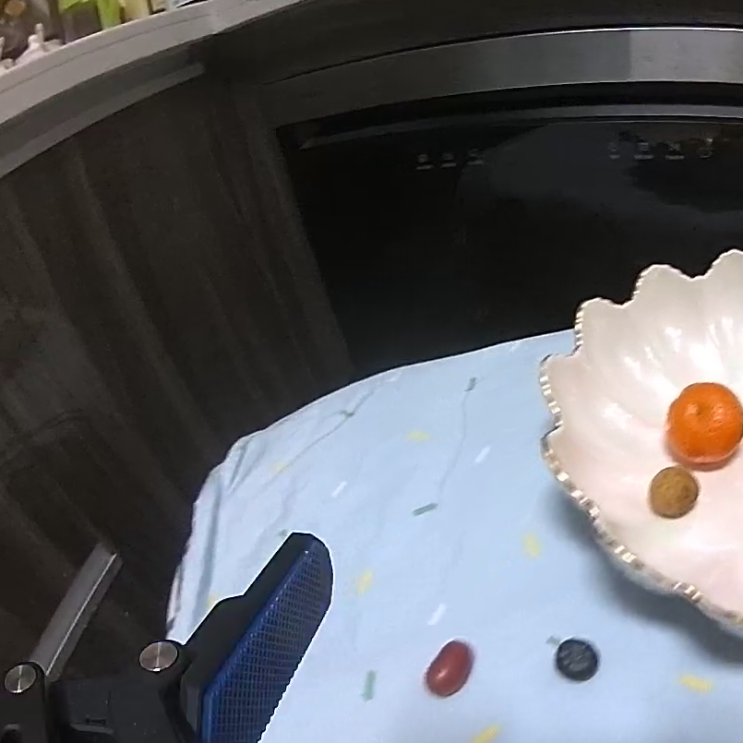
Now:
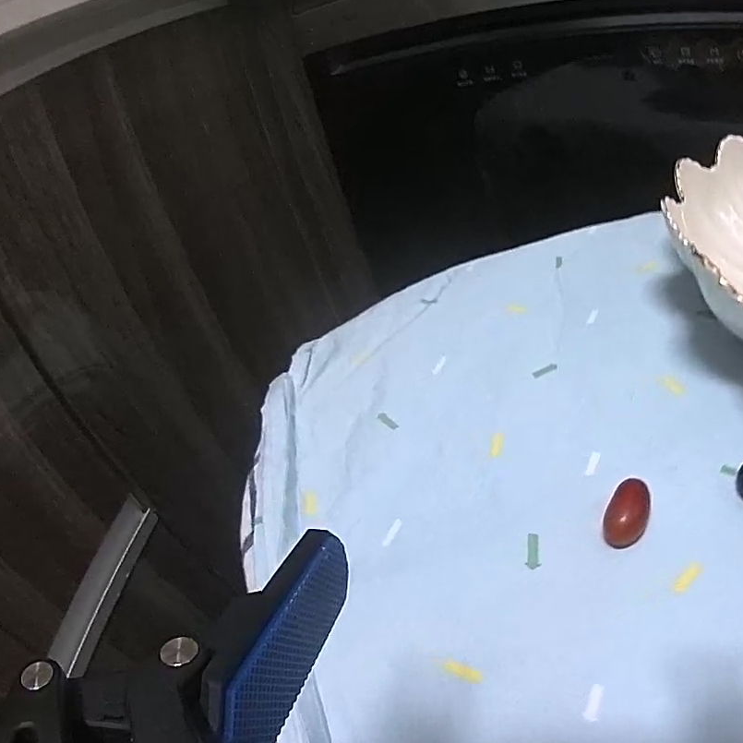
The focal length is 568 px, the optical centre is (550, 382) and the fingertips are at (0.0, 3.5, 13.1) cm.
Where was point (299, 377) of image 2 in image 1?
[228, 476]
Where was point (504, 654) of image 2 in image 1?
out of view
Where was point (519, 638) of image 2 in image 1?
out of view
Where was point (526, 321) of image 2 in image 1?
[423, 451]
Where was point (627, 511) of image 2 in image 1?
[446, 669]
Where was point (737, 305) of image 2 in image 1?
[575, 501]
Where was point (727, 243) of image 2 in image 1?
[628, 389]
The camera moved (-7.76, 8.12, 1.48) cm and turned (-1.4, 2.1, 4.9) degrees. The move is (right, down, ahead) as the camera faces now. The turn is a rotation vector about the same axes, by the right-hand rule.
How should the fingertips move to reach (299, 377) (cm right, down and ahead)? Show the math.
Same point in image 1: (228, 476)
Lens distortion: too large to triangulate
Depth by eye ≈ 33.2 cm
Right of the camera ≈ -15.8 cm
Down from the camera ≈ -0.3 cm
From the fingertips = (right, down, depth) - fingertips = (-15.8, -0.3, 33.2) - (0.0, 3.5, 13.1) = (-15.8, -3.8, 20.1) cm
Is that point where the fingertips would close? no
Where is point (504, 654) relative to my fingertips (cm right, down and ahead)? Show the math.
Same point in image 1: out of view, so can't triangulate
Depth by eye ≈ 19.4 cm
Right of the camera ≈ -1.7 cm
Down from the camera ≈ 10.2 cm
From the fingertips = (right, down, depth) - fingertips = (-1.7, 10.2, 19.4) - (0.0, 3.5, 13.1) = (-1.7, 6.7, 6.3) cm
Is that point where the fingertips would close? no
